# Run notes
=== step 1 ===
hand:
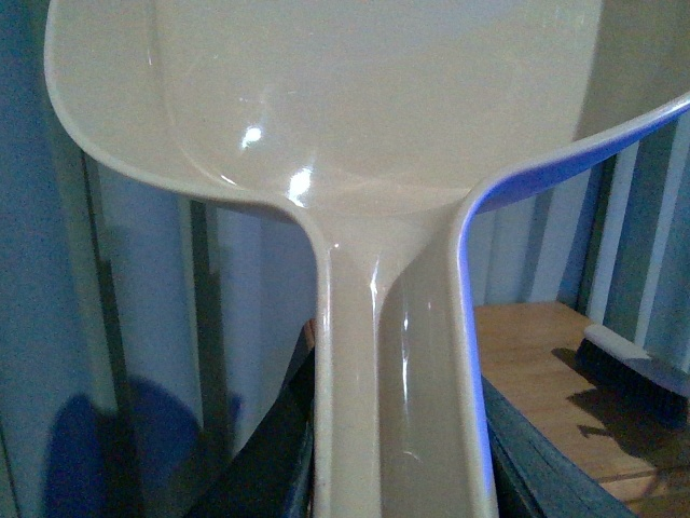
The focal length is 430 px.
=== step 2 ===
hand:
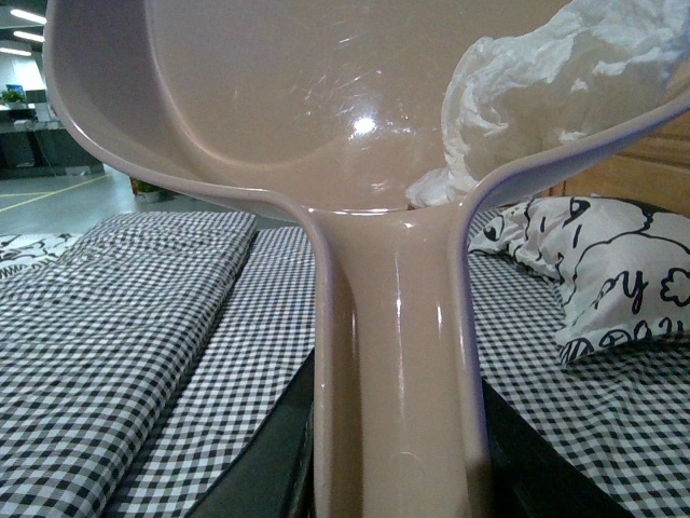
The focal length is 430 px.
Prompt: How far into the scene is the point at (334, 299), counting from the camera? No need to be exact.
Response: Roughly 8 cm.

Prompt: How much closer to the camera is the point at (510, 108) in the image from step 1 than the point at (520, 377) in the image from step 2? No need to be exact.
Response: 50 cm.

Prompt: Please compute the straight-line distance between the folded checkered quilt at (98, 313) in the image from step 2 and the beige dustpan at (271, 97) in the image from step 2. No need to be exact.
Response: Roughly 76 cm.

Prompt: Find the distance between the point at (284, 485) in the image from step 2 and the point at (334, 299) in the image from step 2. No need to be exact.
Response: Roughly 3 cm.

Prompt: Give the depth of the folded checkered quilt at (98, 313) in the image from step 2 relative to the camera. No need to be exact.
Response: Roughly 79 cm.

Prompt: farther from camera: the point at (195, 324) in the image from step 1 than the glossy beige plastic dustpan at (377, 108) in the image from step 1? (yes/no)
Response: Yes.

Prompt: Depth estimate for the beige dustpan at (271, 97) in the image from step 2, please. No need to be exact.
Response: Roughly 18 cm.

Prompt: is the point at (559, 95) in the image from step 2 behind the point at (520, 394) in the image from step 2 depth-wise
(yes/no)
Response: No.

